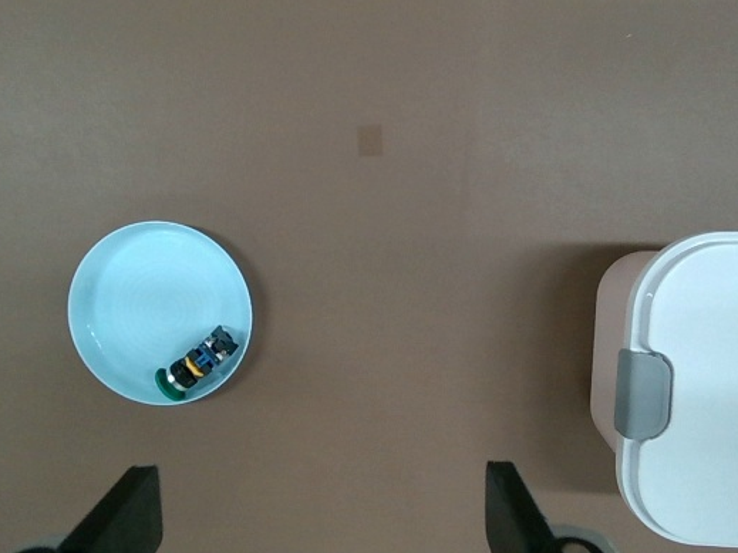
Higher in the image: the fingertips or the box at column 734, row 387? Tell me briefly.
In the image, the box at column 734, row 387 appears higher than the fingertips.
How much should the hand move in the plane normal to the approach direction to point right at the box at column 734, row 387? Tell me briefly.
Go 28.3cm to the right and 4.8cm down.
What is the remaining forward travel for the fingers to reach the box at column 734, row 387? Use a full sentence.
The fingertips would draw level with the box at column 734, row 387 after a forward move of 23.3cm.
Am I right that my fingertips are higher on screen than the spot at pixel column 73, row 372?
No.
